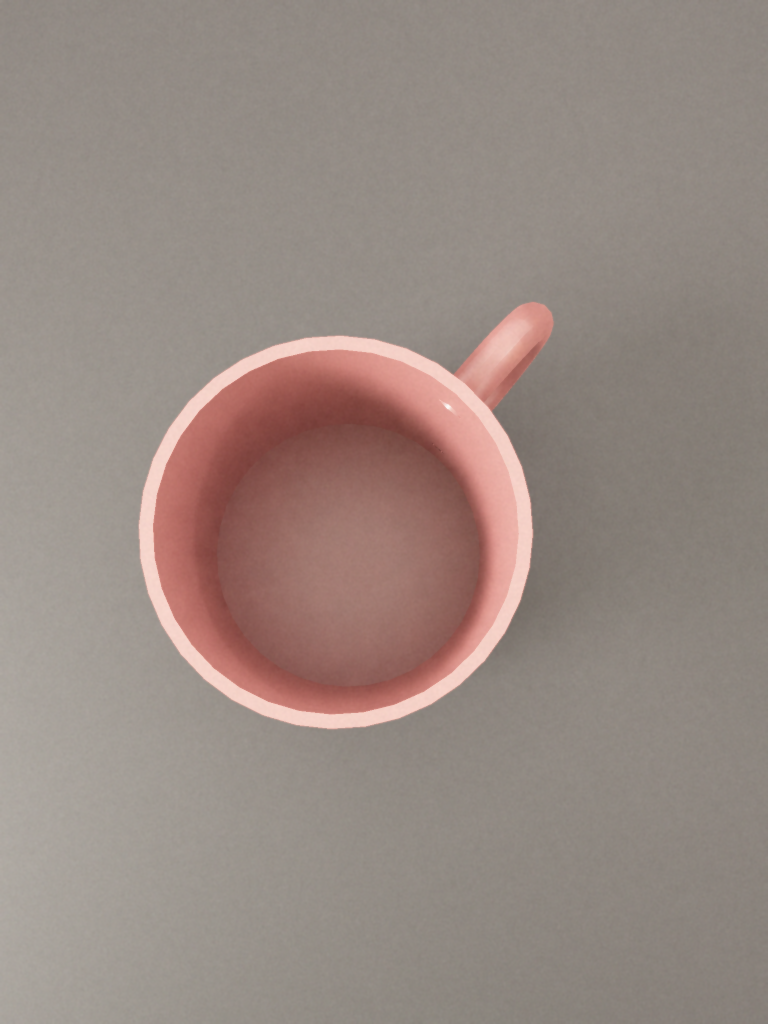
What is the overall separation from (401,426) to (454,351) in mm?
38

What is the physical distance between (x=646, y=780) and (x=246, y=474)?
5.98 inches

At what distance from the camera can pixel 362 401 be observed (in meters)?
0.35

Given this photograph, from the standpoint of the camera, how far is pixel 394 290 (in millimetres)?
400

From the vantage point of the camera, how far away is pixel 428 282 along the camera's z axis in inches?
15.76

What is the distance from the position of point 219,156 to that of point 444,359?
9.5 cm

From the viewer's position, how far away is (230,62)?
0.41 meters

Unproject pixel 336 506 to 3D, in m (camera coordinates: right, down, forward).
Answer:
(-0.014, -0.002, 0.390)

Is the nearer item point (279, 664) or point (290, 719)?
point (290, 719)

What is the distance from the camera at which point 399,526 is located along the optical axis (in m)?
0.39

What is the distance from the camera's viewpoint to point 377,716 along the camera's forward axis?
27.7cm

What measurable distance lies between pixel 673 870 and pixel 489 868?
0.181 feet

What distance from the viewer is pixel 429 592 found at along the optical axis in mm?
388

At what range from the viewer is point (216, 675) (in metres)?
0.28

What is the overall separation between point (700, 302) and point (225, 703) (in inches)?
7.52

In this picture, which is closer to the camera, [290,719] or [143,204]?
[290,719]

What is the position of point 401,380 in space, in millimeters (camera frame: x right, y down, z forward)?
(4, -31, 305)

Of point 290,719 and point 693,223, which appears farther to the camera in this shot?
point 693,223

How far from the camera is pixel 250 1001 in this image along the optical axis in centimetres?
38.3

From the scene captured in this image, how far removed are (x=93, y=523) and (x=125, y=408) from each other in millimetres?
37

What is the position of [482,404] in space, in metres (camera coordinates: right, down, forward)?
(0.022, -0.023, 0.282)
